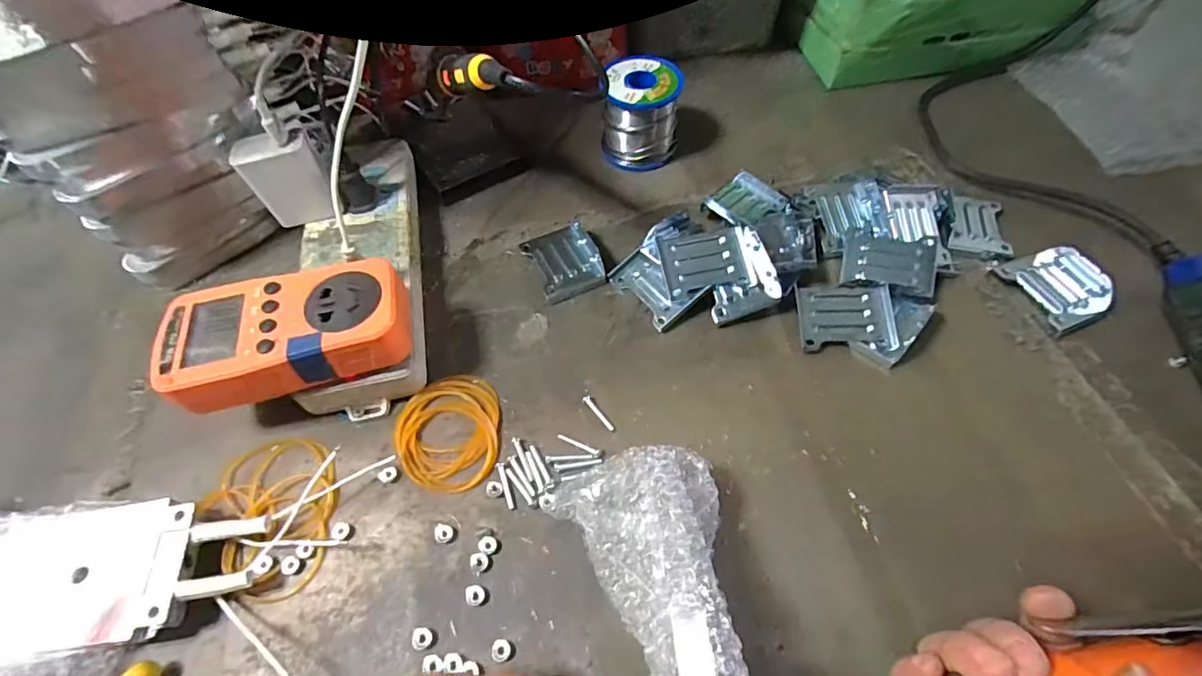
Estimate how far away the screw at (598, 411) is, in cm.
32.7
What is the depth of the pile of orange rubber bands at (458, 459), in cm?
32.1
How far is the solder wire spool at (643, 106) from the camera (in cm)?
44.7
